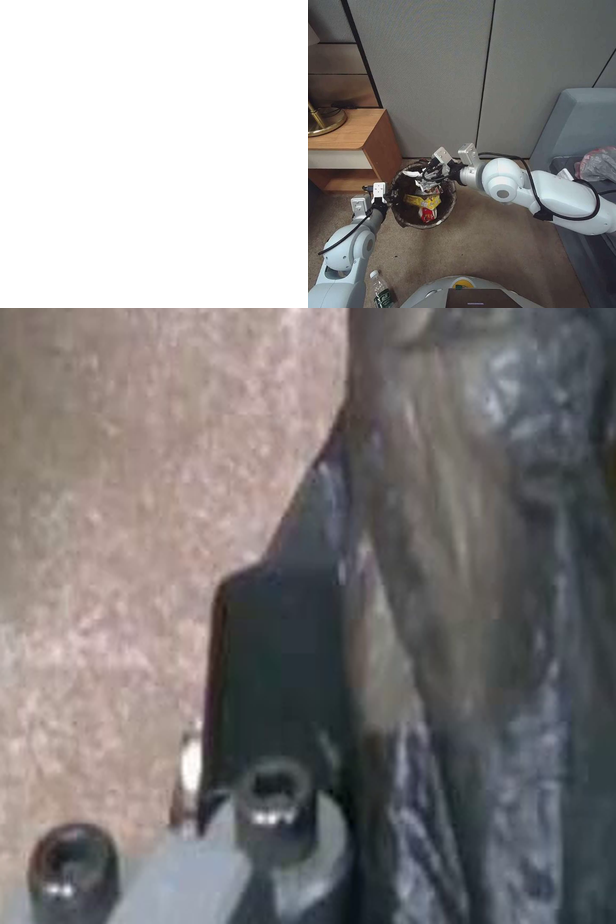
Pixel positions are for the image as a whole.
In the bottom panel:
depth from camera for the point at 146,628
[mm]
550 mm

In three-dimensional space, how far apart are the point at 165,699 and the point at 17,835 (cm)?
8.7 cm

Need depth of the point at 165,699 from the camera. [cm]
53.6 cm

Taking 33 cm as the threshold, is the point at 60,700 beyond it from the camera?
yep

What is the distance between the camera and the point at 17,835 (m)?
0.502 m

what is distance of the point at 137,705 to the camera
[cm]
53.2 cm

